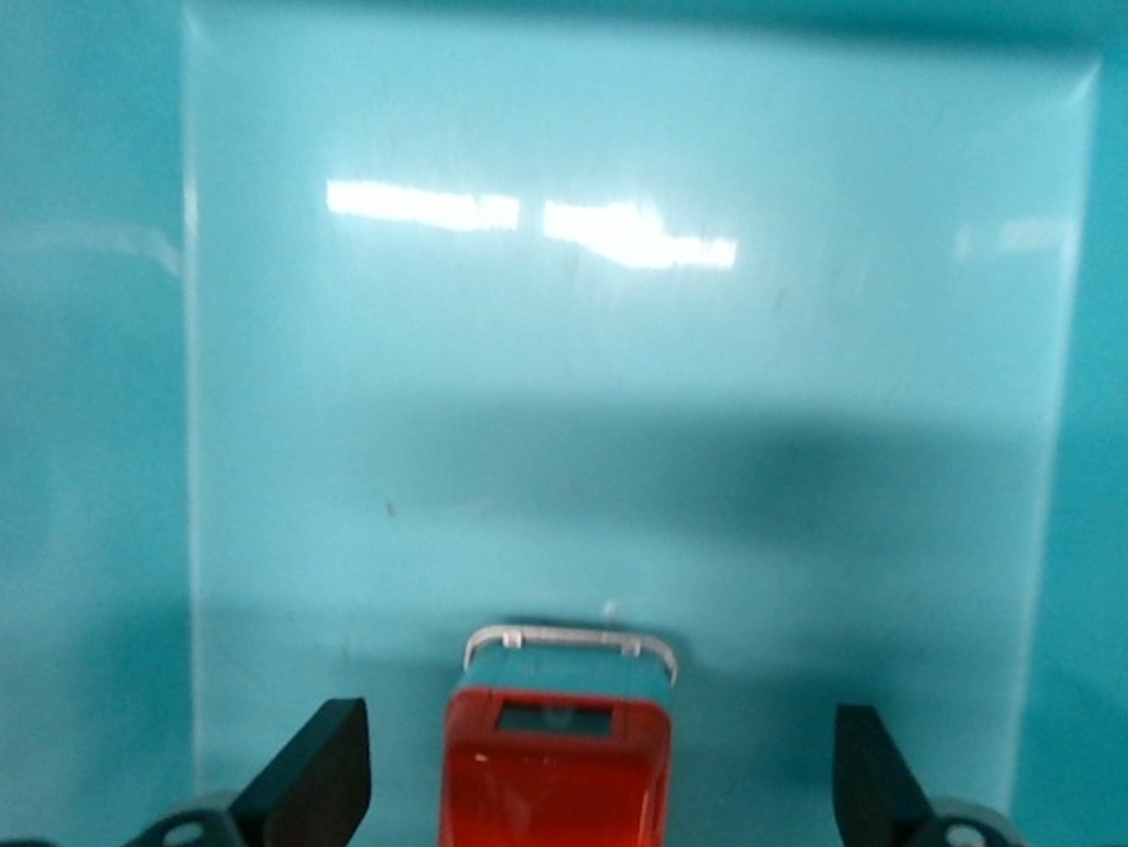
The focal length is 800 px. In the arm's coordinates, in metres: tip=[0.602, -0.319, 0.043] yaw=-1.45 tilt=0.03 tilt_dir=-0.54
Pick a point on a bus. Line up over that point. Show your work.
Bus: at (554, 786)
Spot straight below the gripper: (609, 724)
Offset right in the image ~ -0.010 m
Offset up in the image ~ -0.006 m
Image right, in the arm's axes = (cos(yaw), sin(yaw)) = (cos(-1.45), sin(-1.45)) = (0.121, -0.993)
Image up, in the arm's axes = (-sin(yaw), cos(yaw)) = (0.993, 0.121)
Move = offset right * image right + offset up * image up = -0.010 * (0.121, -0.993) + (-0.006) * (0.993, 0.121) = (-0.007, 0.009) m
Target = tip + move = (0.602, -0.319) + (-0.007, 0.009) = (0.595, -0.310) m
Length of the move = sqrt((-0.007)**2 + 0.009**2) = 0.011 m
Lined up already (within 0.02 m)? 0.011 < 0.02, so yes
